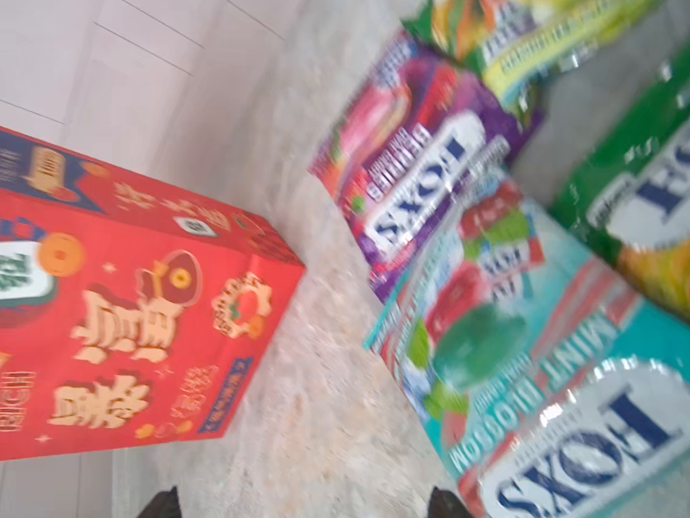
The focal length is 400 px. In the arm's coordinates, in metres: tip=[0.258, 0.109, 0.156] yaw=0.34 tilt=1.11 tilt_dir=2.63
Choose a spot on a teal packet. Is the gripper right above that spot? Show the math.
Teal packet: at (557, 413)
Spot straight below the gripper: (527, 463)
Gap right in the image ≈ 0.015 m
Gap up in the image ≈ 0.018 m
Image right, in the arm's axes = (cos(yaw), sin(yaw)) = (cos(0.34), sin(0.34)) = (0.943, 0.333)
Image up, in the arm's axes = (-sin(yaw), cos(yaw)) = (-0.333, 0.943)
Move = gap right × image right + gap up × image up = 0.015 × (0.943, 0.333) + 0.018 × (-0.333, 0.943) = (0.008, 0.022) m
New position = tip + move = (0.258, 0.109) + (0.008, 0.022) = (0.266, 0.131) m
Distance to move = √(0.008² + 0.022²) = 0.023 m
Lined up (within 0.02 m)? 0.023 ≥ 0.02, so no
